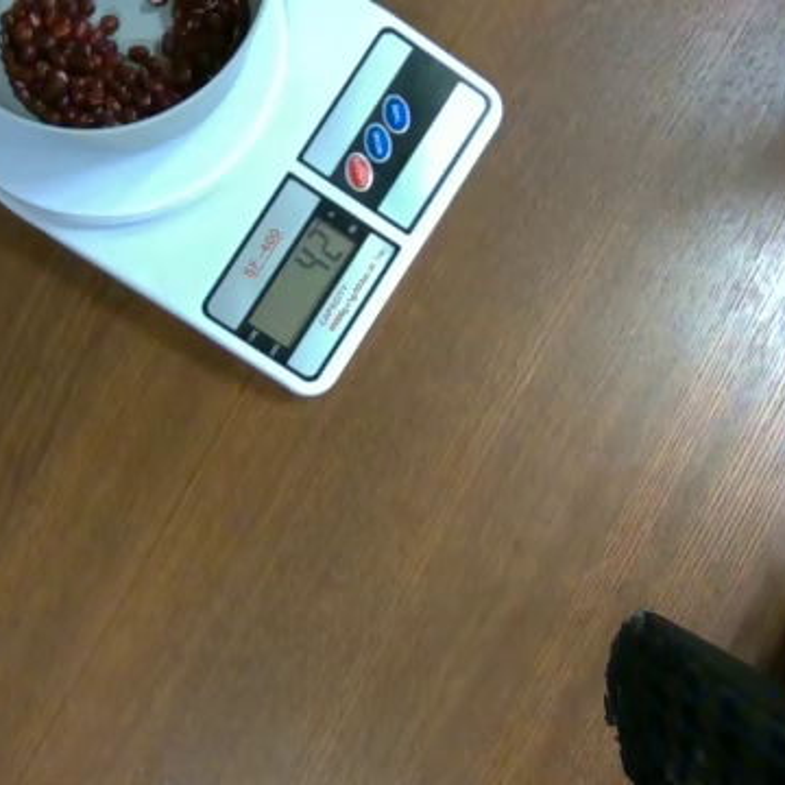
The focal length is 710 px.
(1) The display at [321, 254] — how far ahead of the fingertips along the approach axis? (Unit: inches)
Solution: 8.5 in.
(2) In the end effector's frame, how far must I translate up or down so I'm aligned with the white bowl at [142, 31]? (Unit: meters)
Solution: Up: 0.078 m.
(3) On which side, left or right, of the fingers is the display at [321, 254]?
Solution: Right.
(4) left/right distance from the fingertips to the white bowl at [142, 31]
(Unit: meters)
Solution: Left: 0.057 m.
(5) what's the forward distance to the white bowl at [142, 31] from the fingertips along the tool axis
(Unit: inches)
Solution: 9.3 in.
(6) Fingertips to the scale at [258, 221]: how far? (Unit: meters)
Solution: 0.220 m.
